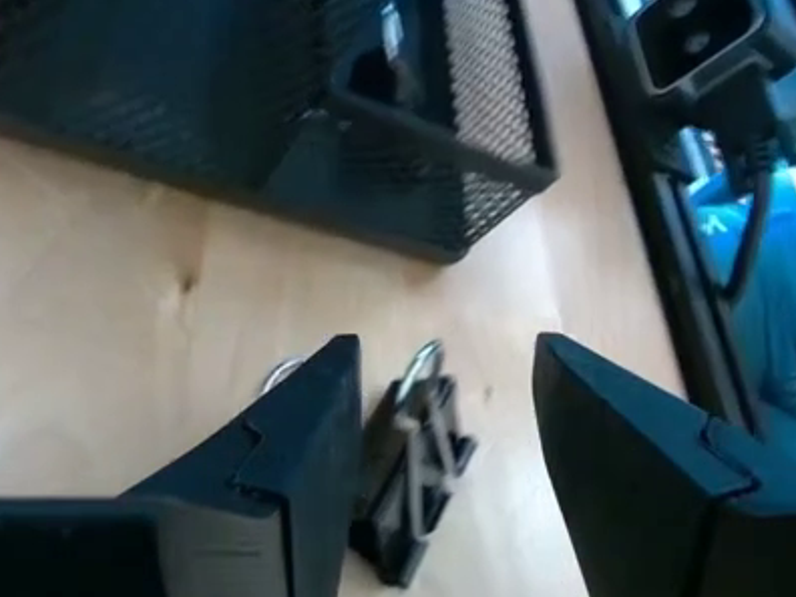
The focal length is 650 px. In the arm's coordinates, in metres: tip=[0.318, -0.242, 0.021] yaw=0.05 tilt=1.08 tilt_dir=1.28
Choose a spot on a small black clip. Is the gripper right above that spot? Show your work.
Small black clip: pixel (419, 449)
Where the gripper would land: (371, 404)
Offset right in the image ≈ 0.009 m
Offset up in the image ≈ -0.007 m
Image right, in the arm's axes = (cos(yaw), sin(yaw)) = (cos(0.05), sin(0.05)) = (0.999, 0.050)
Image up, in the arm's axes = (-sin(yaw), cos(yaw)) = (-0.050, 0.999)
Move = offset right × image right + offset up × image up = 0.009 × (0.999, 0.050) + (-0.007) × (-0.050, 0.999) = (0.009, -0.007) m
Goal = tip + move = (0.318, -0.242) + (0.009, -0.007) = (0.327, -0.249) m
Length of the move = √(0.009² + (-0.007)²) = 0.011 m
Lined up (within 0.02 m)? 0.011 < 0.02, so yes
